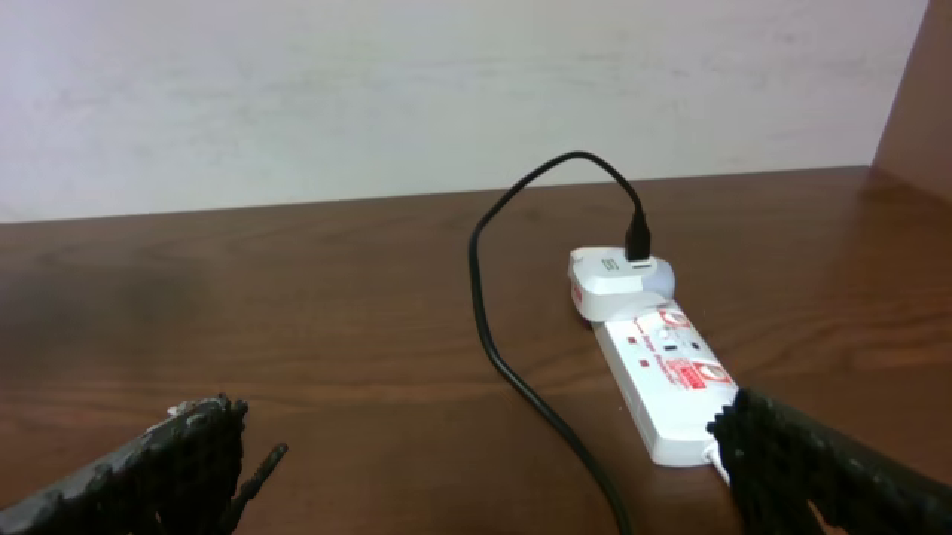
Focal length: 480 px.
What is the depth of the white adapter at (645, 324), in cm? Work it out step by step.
True size ≈ 15.5 cm
Endpoints: (607, 247), (712, 459)
Size in pixels = √((712 - 607)² + (459 - 247)²) = 237 px
Depth = focal length · true size / size in pixels = 480 · 15.5 / 237 = 31.4 cm
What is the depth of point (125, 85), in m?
0.533
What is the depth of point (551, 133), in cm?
59.5
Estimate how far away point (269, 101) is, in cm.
55.3
